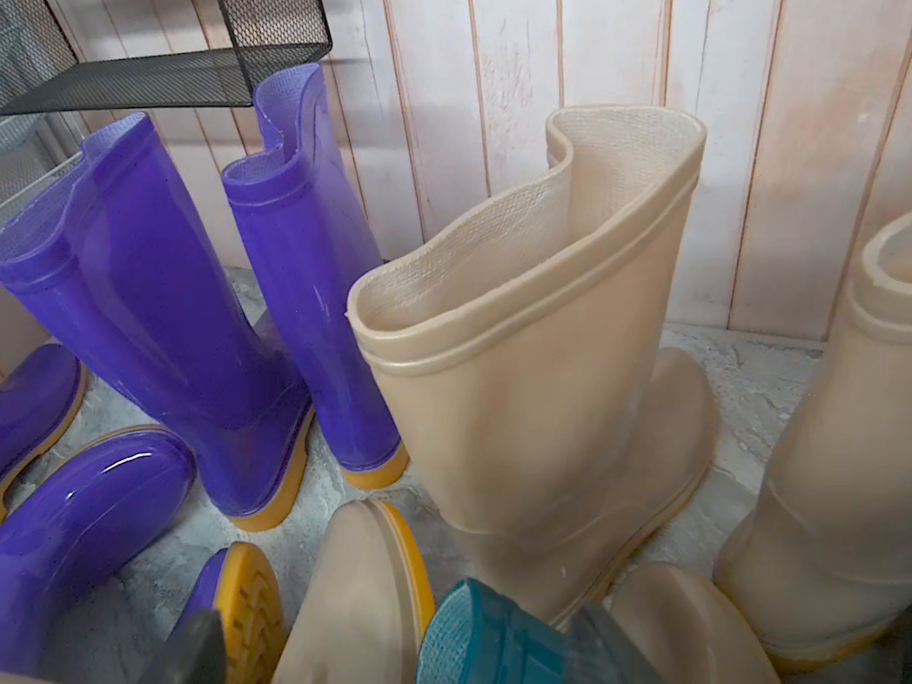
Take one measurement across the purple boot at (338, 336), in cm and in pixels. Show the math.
Physical span ≈ 28.9 cm
Edges: (259, 85), (386, 486)
Apparent span = sqrt((386 - 259)^2 + (486 - 85)^2) = 421 px
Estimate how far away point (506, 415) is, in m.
0.217
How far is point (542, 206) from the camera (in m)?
0.233
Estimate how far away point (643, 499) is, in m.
0.363
